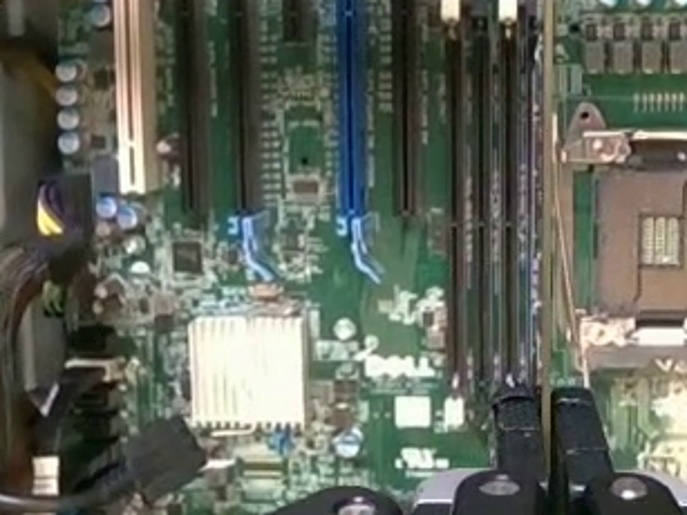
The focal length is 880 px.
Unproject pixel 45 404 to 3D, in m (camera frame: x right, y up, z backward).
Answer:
(-0.115, -0.056, -0.373)

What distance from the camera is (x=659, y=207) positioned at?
316 mm

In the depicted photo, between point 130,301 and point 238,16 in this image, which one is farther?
point 130,301

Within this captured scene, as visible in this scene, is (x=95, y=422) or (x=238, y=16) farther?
(x=95, y=422)

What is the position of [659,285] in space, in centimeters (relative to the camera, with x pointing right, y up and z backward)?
(11.8, -1.1, -32.1)

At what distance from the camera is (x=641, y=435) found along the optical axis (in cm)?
33.5

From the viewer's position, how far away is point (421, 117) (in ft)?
1.071

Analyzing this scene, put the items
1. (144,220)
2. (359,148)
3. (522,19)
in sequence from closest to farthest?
(522,19), (359,148), (144,220)

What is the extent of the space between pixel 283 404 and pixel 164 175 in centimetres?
9.9

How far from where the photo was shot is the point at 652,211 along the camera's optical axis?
0.317 metres

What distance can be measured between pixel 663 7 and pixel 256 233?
17.3 cm

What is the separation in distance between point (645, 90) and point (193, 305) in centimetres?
19.3

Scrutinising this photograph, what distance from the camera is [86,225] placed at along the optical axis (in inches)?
13.80

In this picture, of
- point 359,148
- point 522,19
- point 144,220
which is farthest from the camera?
point 144,220

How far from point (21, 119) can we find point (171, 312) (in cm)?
9.2

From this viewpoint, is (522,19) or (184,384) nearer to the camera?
(522,19)

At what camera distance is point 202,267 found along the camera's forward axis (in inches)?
14.02

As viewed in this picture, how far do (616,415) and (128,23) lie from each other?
0.234 m

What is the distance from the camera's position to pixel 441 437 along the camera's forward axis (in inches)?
13.85

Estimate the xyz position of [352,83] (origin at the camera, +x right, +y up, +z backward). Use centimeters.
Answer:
(0.3, 6.5, -32.6)

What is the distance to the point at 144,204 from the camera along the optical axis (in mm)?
355

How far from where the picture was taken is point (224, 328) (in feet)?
1.139

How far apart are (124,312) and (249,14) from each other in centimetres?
12.8
